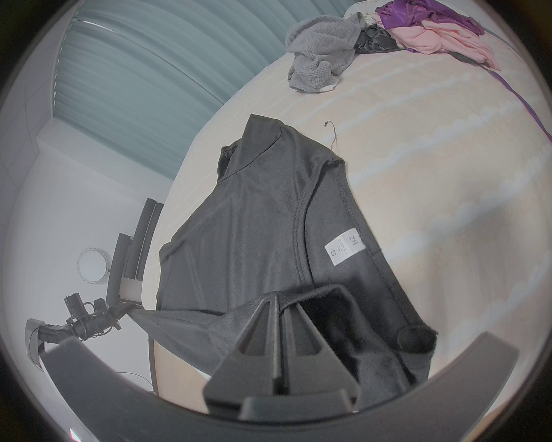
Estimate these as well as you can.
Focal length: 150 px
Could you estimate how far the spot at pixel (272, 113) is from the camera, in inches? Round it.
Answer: 12
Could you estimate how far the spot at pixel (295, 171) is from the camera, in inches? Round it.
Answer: 7
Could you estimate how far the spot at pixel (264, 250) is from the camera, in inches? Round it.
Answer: 7
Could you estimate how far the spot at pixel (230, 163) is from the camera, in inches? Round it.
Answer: 12
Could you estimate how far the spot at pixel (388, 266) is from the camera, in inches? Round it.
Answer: 4
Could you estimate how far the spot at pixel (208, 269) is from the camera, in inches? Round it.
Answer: 9
